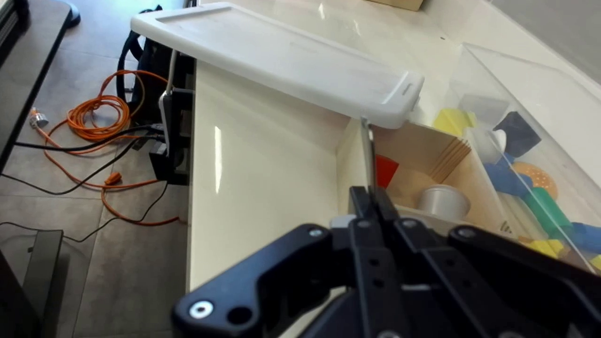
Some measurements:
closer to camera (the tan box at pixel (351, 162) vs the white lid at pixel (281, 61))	the tan box
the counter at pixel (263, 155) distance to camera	34.6 cm
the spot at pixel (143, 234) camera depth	116.1 cm
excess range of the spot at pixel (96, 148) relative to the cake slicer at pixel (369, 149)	114.6 cm
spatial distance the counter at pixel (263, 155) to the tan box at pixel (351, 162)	8.9 cm
